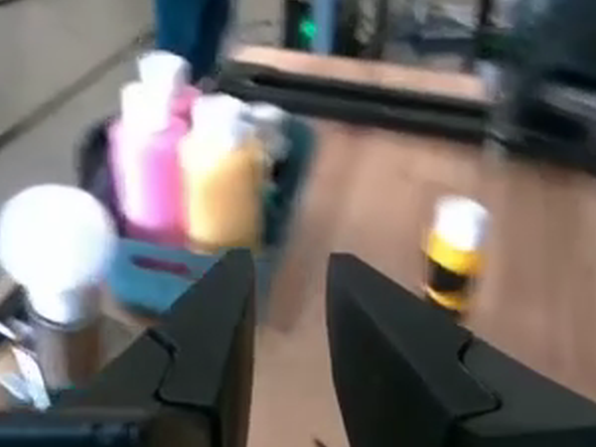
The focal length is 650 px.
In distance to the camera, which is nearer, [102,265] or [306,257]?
[102,265]

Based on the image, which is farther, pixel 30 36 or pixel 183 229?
pixel 30 36

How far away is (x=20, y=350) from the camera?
0.411 metres

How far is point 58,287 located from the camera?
325mm

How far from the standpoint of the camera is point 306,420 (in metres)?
0.406

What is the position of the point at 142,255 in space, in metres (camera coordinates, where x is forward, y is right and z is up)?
(0.422, -0.104, -0.021)

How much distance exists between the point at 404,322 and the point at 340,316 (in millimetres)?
16

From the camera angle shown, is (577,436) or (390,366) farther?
(390,366)

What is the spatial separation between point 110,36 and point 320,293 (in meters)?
3.127

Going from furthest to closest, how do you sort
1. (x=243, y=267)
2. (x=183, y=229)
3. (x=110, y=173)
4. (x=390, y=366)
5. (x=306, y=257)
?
(x=306, y=257), (x=110, y=173), (x=183, y=229), (x=243, y=267), (x=390, y=366)

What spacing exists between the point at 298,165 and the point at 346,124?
0.671 ft

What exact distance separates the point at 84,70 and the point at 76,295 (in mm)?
2814

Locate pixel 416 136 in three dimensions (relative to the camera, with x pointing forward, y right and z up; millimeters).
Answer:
(716, 128, 97)

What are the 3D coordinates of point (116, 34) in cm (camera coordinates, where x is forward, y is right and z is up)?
(327.5, -96.3, 99.8)

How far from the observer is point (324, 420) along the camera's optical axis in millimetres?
407

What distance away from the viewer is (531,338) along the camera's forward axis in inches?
18.70

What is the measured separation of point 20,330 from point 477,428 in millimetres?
434

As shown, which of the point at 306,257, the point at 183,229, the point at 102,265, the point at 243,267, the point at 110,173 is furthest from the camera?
the point at 306,257

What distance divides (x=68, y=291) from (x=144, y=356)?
11.10 inches

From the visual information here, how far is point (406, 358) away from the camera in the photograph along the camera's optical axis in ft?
0.237

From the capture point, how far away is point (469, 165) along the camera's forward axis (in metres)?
0.669

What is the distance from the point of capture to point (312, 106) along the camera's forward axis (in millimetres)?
740

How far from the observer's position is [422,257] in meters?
0.543
